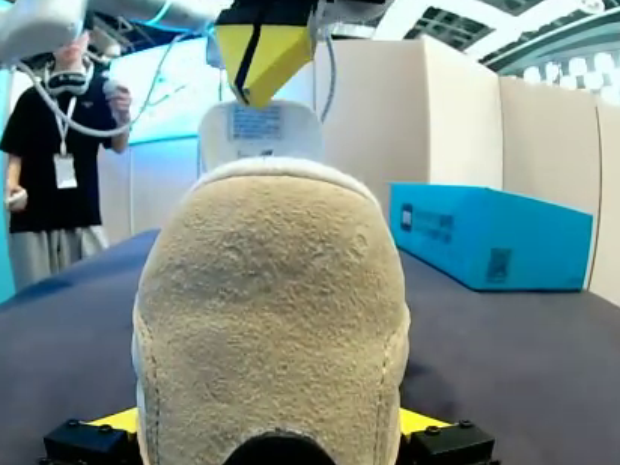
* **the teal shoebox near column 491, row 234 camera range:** 15.1 in
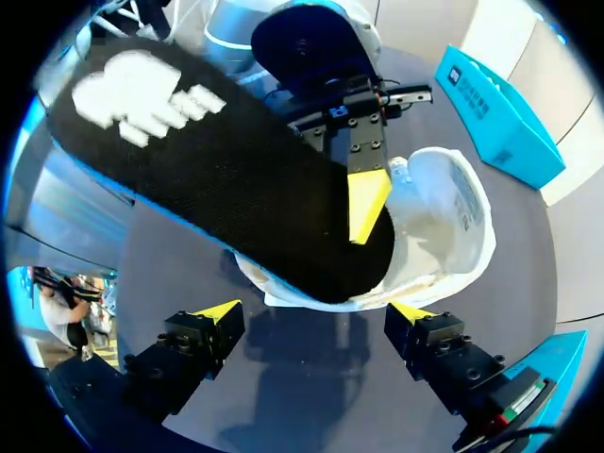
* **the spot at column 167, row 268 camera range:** 8.2 in
